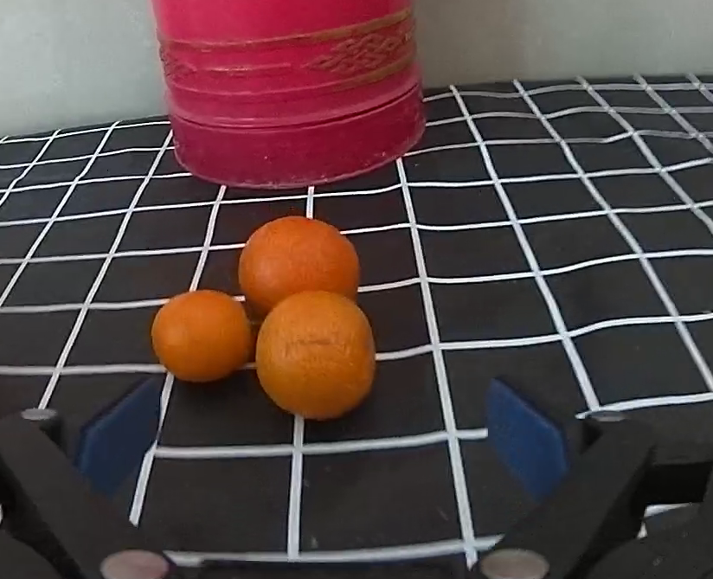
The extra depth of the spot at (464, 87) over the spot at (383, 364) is 0.199 m.
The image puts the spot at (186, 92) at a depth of 0.313 m.
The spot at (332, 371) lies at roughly 0.177 m from the camera.
